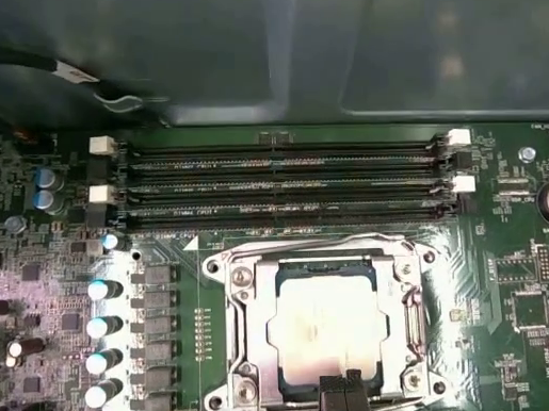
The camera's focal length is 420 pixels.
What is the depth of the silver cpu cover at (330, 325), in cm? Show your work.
Physical span ~ 8.3 cm
Edges: (227, 333), (425, 319)
Span in pixels = sqrt((425 - 227)**2 + (333 - 319)**2) = 198 px
Distance = focal length * physical span / span in pixels = 420 * 8.3 / 198 = 17.6 cm
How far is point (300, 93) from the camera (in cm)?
16.7
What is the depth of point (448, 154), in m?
0.18
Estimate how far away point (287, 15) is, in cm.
12.0
